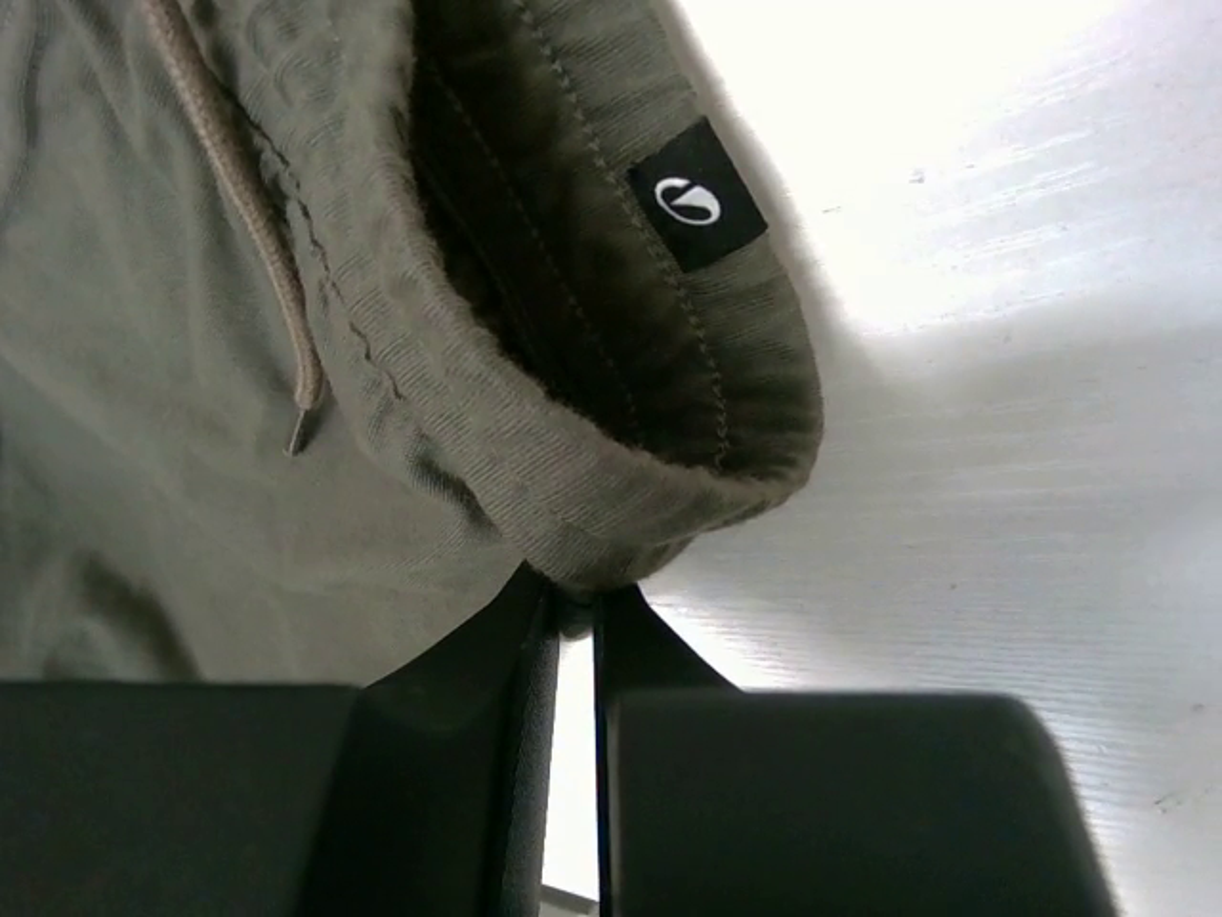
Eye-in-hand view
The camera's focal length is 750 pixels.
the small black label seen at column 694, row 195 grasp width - 0.015 metres
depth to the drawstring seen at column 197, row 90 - 0.140 metres
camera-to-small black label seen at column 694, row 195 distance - 0.114 metres
